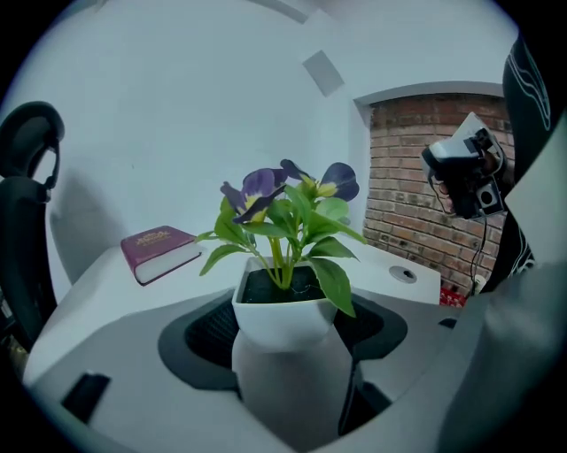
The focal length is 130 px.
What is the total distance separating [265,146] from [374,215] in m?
0.656

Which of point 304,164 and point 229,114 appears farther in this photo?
point 304,164

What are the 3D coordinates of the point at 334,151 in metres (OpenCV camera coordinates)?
(0.249, -0.369, 0.594)

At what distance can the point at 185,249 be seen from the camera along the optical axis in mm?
247

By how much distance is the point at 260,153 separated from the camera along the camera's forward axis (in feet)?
1.552

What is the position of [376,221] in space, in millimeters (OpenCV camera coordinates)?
(509, -21, 658)

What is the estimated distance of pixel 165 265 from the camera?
0.204 metres

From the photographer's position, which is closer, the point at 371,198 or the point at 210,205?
the point at 210,205

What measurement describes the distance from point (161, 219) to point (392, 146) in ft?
3.384

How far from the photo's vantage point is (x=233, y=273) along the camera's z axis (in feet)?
0.772

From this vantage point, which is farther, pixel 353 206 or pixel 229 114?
pixel 353 206

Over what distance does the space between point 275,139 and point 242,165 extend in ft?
0.589

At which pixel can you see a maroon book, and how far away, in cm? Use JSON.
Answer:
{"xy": [160, 250], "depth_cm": 20.9}

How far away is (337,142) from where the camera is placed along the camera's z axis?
1.855 feet

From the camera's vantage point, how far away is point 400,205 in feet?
1.748

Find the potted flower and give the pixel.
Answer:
(283,283)

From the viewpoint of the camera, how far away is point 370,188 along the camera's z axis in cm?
65.5

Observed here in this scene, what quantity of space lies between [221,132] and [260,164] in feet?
0.591

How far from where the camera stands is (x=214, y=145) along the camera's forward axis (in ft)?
1.249
